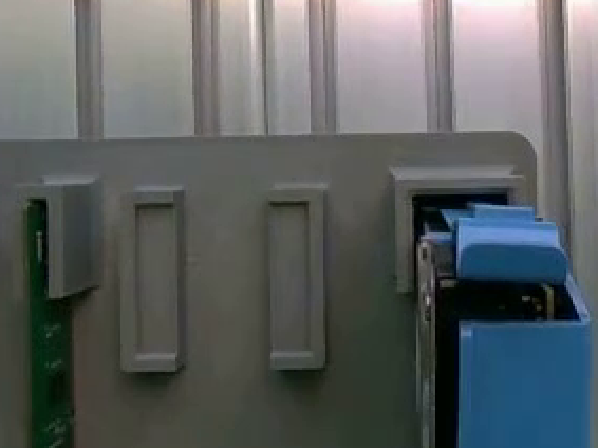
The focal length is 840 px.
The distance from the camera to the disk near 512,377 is 11.9 centimeters.
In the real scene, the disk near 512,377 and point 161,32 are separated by 20.6 centimeters, point to point.
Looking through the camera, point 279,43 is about 28.5 centimeters away.
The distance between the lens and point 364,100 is 28.3 centimeters.
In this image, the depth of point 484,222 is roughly 13.3 centimeters.
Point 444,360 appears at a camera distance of 12.6 centimeters.
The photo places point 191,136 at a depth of 28.9 centimeters.
